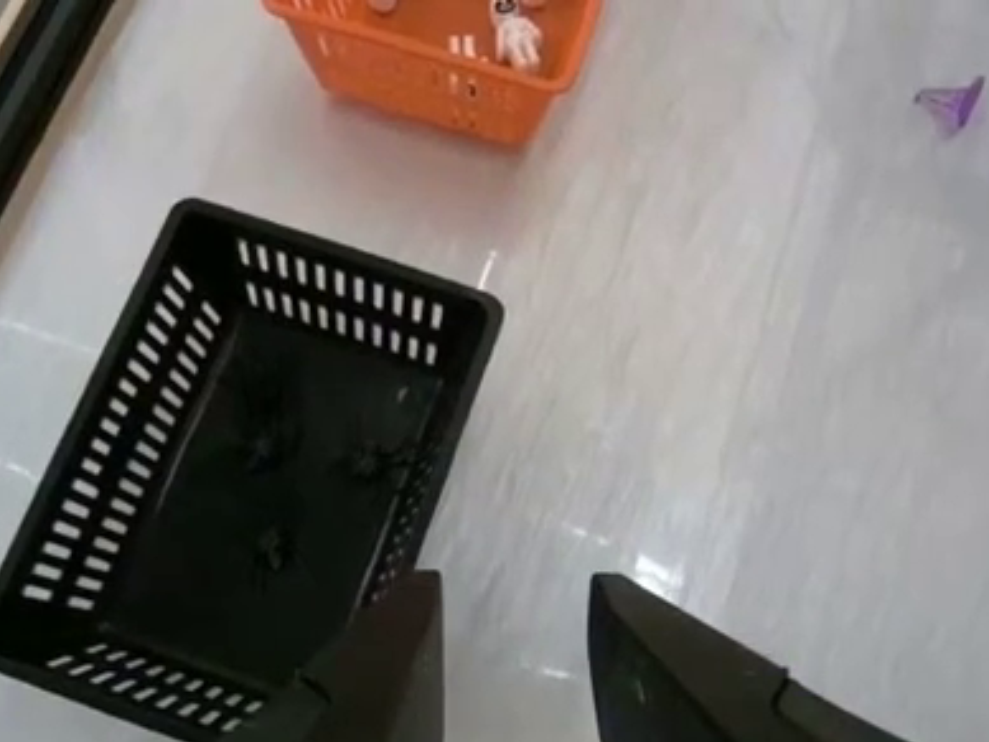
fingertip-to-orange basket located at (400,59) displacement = 26 millimetres to the left; 91 millimetres up; 222 millimetres forward
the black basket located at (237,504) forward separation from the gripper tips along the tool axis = 174 millimetres
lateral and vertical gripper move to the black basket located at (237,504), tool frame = 84 millimetres to the left; 57 millimetres down
